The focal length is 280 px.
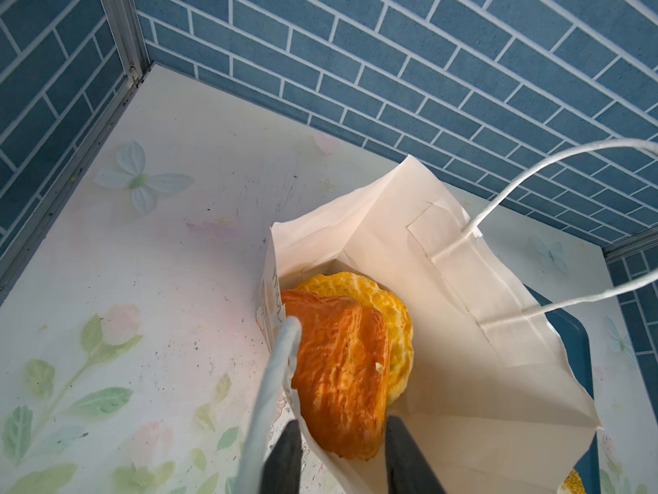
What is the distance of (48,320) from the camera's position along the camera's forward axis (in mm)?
321

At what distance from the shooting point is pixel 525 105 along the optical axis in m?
0.489

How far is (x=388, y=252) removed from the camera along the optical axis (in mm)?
237

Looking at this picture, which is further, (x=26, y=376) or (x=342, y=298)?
(x=26, y=376)

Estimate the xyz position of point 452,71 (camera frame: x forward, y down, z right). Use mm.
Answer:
(469, -268, 207)

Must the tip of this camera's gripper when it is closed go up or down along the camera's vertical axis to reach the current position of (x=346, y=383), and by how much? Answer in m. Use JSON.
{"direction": "down", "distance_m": 0.028}

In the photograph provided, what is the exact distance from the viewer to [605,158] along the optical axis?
1.774 feet

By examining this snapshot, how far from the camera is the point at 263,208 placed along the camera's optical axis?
1.513 feet

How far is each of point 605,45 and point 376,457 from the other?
59.1cm

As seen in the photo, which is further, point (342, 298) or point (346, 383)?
point (342, 298)

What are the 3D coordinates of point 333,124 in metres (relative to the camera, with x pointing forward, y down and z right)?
(0.594, -0.234, 0.010)

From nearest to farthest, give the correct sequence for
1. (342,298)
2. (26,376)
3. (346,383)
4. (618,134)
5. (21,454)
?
(346,383) → (342,298) → (21,454) → (26,376) → (618,134)

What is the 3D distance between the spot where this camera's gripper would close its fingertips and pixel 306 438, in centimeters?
9.2

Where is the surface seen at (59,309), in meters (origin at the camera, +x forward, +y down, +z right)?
(0.328, 0.067, -0.306)

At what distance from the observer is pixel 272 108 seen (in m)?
0.591

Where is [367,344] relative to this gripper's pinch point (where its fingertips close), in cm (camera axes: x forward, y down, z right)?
(10.5, 0.9, 2.4)

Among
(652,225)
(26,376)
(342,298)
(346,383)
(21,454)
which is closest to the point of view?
(346,383)

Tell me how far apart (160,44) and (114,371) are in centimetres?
51.0

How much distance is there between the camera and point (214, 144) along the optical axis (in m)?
0.489

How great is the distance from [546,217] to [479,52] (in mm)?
470

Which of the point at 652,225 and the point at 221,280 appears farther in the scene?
the point at 652,225

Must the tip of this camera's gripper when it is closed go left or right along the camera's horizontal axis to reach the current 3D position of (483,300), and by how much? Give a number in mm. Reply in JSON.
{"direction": "right", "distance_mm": 104}

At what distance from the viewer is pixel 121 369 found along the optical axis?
1.041 feet

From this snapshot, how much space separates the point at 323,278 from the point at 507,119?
1.614ft

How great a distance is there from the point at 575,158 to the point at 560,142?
0.202ft

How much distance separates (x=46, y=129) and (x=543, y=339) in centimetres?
60.5

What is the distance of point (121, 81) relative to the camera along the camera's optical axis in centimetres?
54.0
